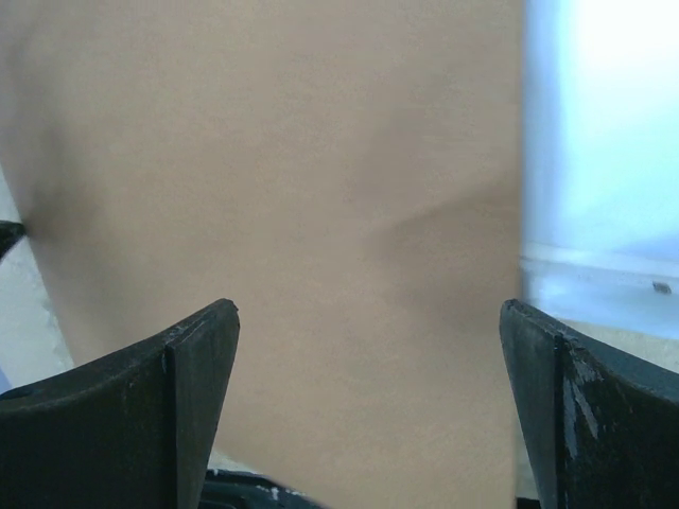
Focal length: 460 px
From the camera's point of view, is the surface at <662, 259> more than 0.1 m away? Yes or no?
Yes.

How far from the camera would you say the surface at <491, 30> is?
14.8 cm.

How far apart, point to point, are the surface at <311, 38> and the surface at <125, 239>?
20.2 cm.

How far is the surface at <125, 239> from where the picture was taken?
32.6 cm.

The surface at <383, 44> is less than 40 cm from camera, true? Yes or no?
Yes.

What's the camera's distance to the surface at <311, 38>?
19.9 cm.

